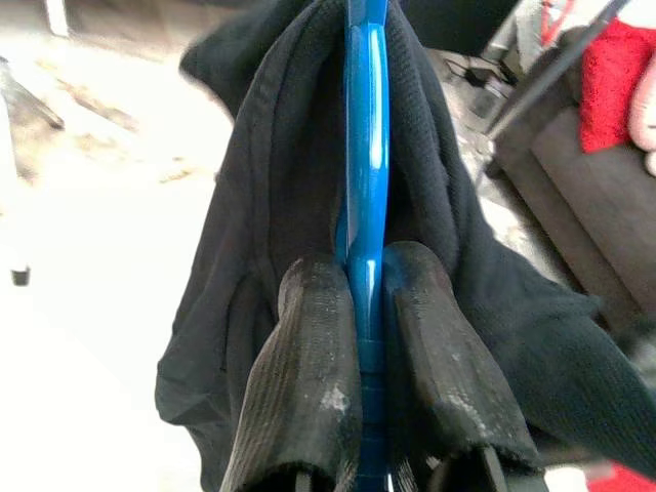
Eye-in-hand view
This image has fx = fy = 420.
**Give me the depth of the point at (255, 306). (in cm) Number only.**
18.9

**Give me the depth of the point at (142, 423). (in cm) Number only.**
72.4

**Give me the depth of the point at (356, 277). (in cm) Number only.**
8.5

